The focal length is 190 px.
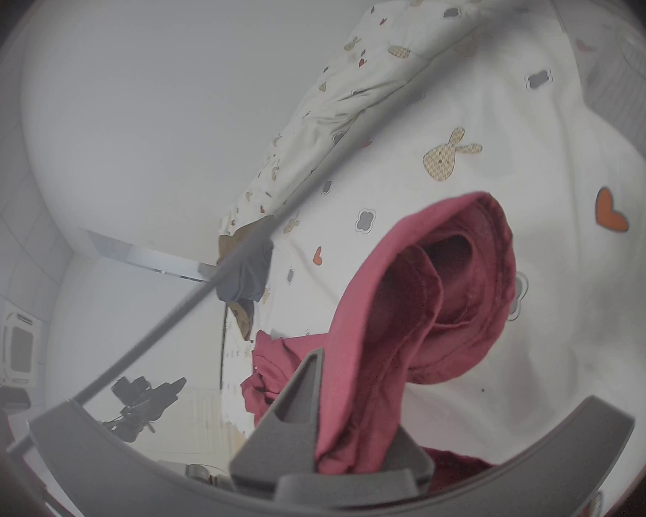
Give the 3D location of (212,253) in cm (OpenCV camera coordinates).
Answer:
(-119.2, -4.6, 189.8)

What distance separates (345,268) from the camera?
32.8cm

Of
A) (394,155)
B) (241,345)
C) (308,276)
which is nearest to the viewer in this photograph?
(394,155)

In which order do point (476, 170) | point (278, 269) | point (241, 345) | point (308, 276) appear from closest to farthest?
point (476, 170) → point (308, 276) → point (278, 269) → point (241, 345)

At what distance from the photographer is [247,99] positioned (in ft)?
2.418

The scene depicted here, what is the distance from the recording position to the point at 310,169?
566mm

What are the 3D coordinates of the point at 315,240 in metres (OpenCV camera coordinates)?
(-0.017, -0.040, 0.437)

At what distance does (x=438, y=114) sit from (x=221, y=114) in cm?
106.3

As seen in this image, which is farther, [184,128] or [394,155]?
[184,128]

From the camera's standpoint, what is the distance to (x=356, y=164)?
0.372 meters

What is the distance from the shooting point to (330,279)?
0.354 meters

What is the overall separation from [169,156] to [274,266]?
113.5 centimetres

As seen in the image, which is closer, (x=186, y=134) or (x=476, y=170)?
(x=476, y=170)

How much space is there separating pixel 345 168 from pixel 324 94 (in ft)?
1.284

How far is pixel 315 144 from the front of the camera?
504 mm

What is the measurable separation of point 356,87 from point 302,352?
1.910ft

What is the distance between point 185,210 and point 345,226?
1599mm

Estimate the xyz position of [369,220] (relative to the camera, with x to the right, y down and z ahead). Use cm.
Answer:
(7.7, -6.3, 30.5)

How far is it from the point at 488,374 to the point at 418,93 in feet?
1.442

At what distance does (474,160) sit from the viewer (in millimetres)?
169

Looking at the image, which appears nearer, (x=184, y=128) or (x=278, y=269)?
(x=278, y=269)

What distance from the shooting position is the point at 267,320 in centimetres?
55.7

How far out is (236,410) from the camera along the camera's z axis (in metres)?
0.659
